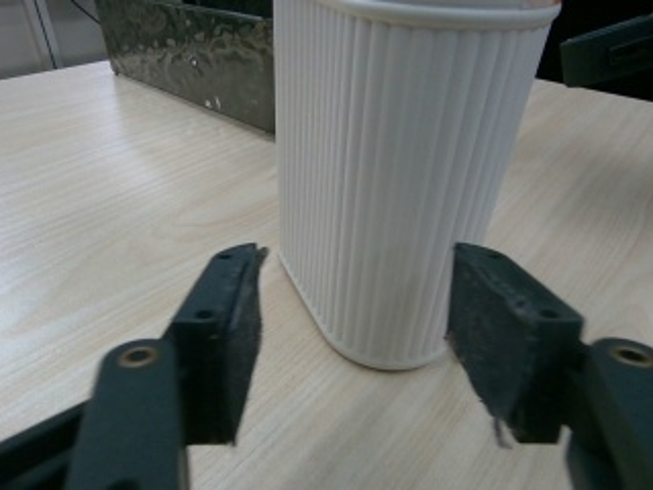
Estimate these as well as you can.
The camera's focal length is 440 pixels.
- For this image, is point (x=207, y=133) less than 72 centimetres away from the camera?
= yes
